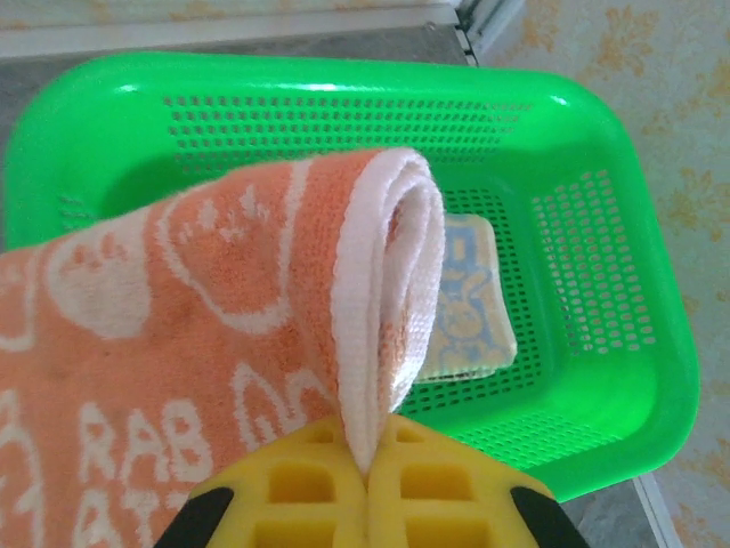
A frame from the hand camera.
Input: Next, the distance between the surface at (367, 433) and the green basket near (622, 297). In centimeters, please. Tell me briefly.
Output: Somewhere around 30.1 centimeters.
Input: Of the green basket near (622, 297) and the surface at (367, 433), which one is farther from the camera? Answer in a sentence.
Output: I'd go with the green basket near (622, 297).
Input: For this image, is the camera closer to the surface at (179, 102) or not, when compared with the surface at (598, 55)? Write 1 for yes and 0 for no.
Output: 1
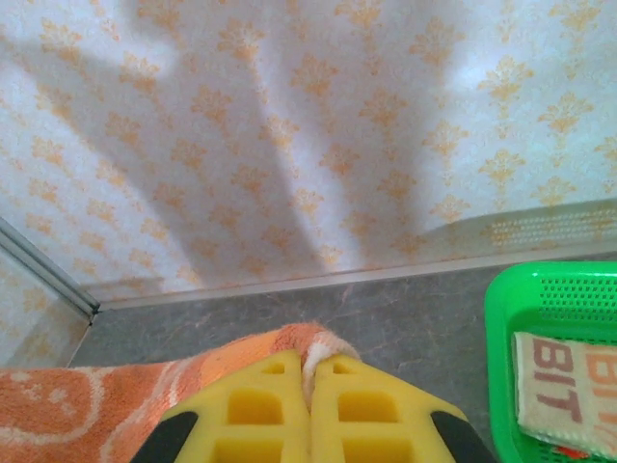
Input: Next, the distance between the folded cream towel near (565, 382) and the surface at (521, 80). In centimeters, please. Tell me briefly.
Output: Somewhere around 34.7 centimeters.
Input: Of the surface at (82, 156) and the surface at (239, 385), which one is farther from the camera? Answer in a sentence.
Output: I'd go with the surface at (82, 156).
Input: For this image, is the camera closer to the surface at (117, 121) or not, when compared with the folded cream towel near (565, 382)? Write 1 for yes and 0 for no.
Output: 0
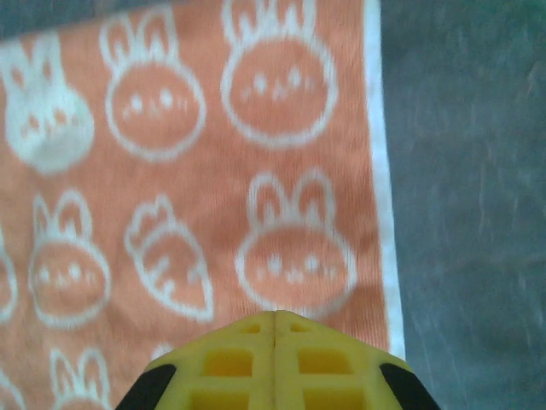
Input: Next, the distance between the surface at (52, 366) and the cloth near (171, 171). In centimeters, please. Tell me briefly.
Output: Somewhere around 12.5 centimeters.
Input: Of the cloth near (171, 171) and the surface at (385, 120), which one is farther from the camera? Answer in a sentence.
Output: I'd go with the cloth near (171, 171).
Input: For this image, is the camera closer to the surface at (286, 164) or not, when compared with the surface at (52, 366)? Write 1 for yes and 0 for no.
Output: 1
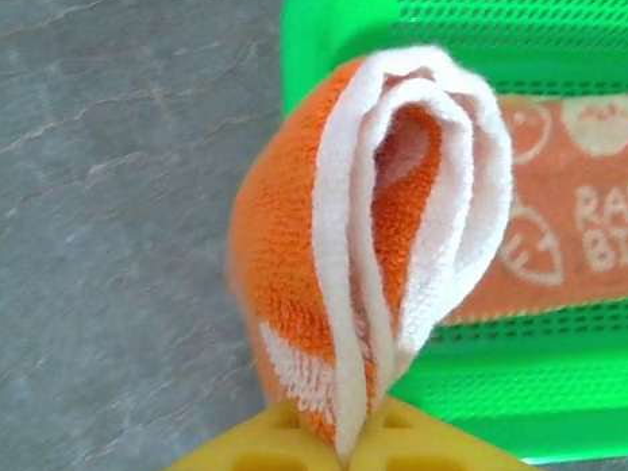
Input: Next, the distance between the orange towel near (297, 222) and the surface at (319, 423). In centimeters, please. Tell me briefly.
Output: Somewhere around 2.9 centimeters.
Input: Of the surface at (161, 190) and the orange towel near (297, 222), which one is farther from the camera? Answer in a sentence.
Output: I'd go with the surface at (161, 190).
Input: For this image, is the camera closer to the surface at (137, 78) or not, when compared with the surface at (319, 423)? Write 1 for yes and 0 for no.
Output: 0
